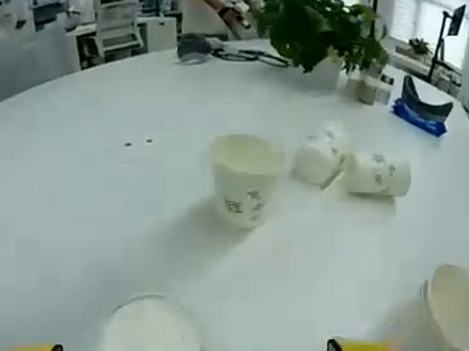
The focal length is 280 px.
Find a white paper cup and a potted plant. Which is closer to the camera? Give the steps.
White paper cup: at (247, 162), depth ≈ 25.5 cm
Potted plant: at (326, 36), depth ≈ 54.1 cm
Depths: 25.5 < 54.1
Answer: white paper cup
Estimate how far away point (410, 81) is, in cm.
56.7
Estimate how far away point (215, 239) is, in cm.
29.5
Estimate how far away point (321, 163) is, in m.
0.335
